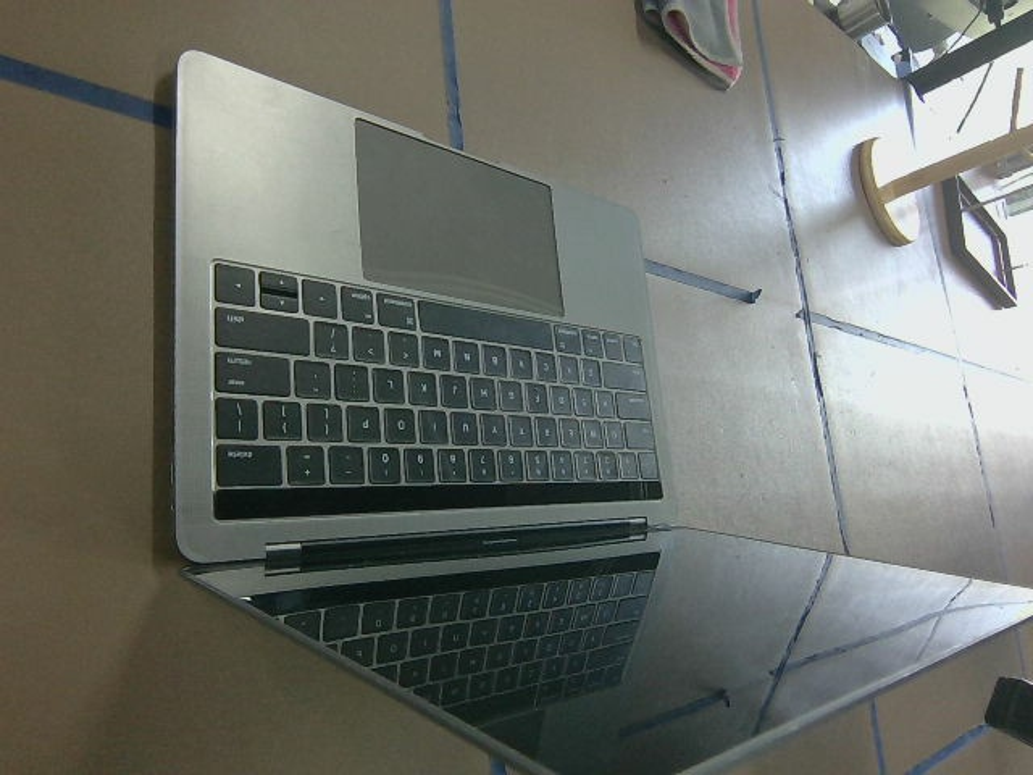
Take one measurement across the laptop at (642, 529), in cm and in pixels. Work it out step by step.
Actual span: about 28.0 cm
Opposite edges: (175, 261), (899, 677)
Span in the image = sqrt((899 - 175)^2 + (677 - 261)^2) = 835 px
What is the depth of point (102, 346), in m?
0.275
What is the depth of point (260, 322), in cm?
31.1
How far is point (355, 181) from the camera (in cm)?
36.0
